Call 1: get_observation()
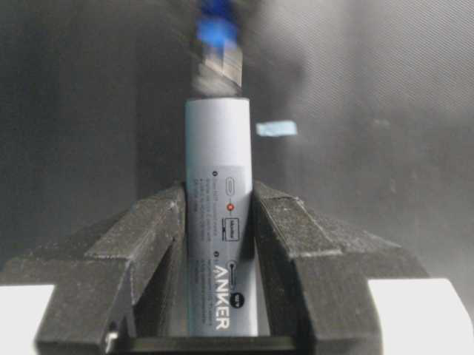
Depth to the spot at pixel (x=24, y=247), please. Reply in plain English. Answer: About 22.0 cm.
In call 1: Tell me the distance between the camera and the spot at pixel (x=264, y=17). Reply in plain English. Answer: It's roughly 22.1 cm from the lens.
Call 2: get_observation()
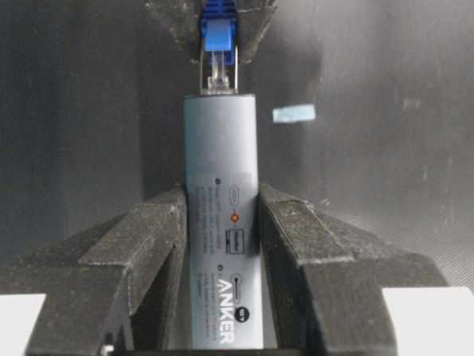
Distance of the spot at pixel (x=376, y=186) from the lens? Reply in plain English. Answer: 19.6 cm.
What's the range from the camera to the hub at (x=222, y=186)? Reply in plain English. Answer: It's roughly 15.2 cm from the lens.
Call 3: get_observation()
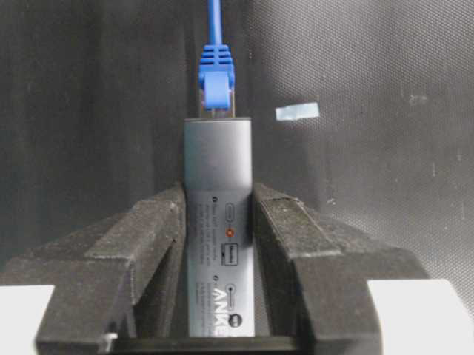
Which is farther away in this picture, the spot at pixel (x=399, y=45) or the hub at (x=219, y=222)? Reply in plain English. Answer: The spot at pixel (x=399, y=45).
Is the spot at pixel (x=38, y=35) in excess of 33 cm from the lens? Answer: No
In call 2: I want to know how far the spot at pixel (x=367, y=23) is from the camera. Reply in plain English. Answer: 20.0 cm from the camera.
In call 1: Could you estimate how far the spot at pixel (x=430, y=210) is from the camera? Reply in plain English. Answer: It's roughly 21.9 cm from the lens.
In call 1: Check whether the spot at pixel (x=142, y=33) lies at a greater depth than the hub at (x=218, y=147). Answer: Yes
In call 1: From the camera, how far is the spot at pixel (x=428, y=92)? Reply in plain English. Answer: About 22.3 cm.
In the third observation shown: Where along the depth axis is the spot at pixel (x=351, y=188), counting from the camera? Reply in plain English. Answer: Its depth is about 18.3 cm.
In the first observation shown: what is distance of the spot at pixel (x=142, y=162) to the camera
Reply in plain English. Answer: Estimated at 21.8 cm.
